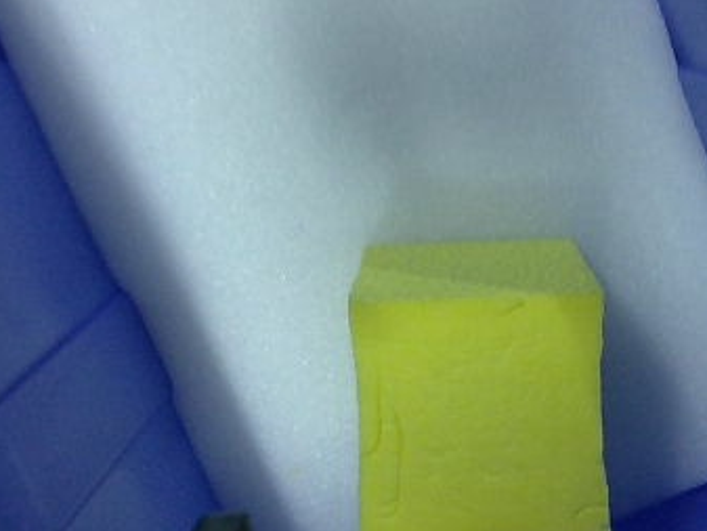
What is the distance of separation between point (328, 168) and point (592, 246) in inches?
3.04

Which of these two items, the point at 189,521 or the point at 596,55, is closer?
the point at 596,55

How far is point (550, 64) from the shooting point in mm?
258

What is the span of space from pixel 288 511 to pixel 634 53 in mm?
165

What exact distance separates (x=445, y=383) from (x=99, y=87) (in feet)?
0.41

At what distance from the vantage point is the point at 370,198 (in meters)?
0.27

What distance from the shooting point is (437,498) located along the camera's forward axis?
22.9cm

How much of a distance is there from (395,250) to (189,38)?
0.262 ft

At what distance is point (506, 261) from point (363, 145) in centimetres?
5.2

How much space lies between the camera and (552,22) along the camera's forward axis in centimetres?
25.5

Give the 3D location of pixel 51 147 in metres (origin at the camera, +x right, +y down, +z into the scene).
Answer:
(-0.082, -0.033, 0.276)

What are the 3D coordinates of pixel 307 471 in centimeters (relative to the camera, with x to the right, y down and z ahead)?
(-1.3, 5.9, 29.1)

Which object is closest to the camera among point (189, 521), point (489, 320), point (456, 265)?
point (489, 320)

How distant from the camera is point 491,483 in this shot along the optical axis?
22.6 cm

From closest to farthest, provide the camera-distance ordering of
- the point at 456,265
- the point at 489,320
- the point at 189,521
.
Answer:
the point at 489,320 < the point at 456,265 < the point at 189,521

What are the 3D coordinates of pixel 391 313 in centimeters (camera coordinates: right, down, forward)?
(0.9, 1.1, 22.2)

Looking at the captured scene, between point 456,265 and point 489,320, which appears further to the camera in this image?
point 456,265

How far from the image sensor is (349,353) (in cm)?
28.2

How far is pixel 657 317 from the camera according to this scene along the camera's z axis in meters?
0.27

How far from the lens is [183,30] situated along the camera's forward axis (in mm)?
265

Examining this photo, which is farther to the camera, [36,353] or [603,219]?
[603,219]

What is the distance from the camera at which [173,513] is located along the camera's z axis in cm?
27.0

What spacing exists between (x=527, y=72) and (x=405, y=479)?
0.11 metres
